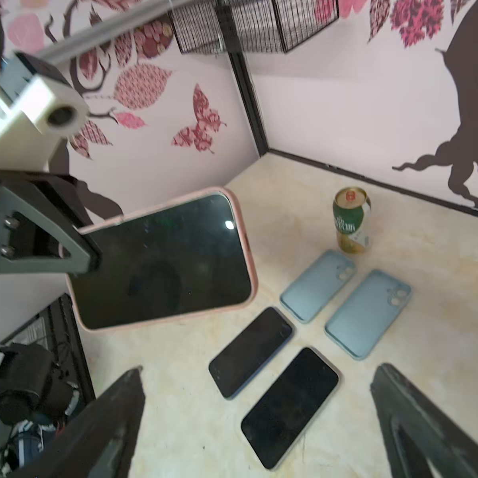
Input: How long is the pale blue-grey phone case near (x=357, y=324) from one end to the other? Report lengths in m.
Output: around 0.148 m
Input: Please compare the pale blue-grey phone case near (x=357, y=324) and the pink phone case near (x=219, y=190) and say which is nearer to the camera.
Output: the pink phone case
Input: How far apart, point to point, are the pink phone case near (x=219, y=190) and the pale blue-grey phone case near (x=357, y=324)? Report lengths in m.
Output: around 0.366 m
